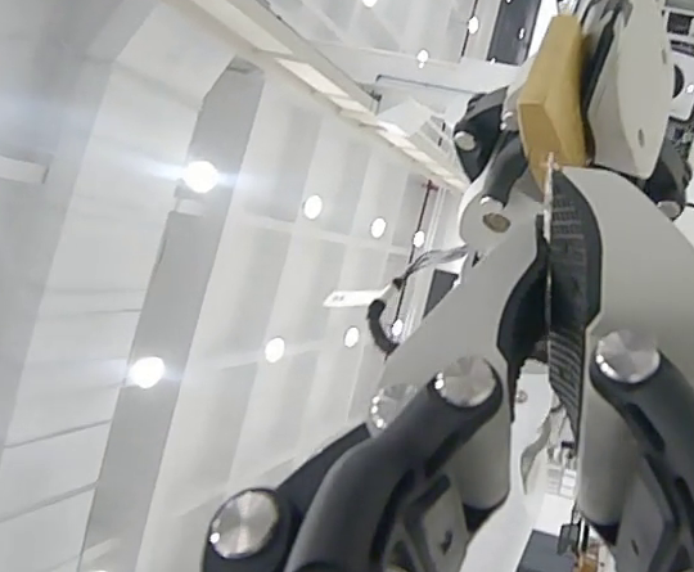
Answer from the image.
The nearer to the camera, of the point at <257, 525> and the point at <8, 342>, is the point at <257, 525>.
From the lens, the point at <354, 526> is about 0.08 m away.
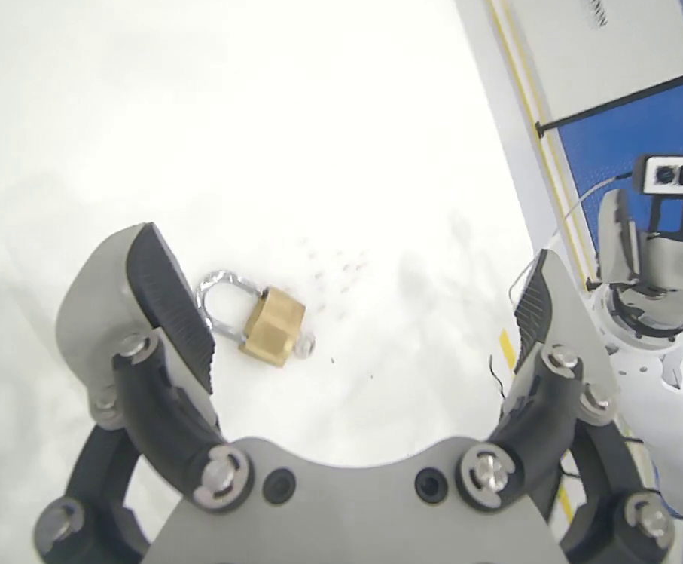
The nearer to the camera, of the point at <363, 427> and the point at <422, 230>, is the point at <363, 427>.
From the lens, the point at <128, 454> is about 0.09 m away.
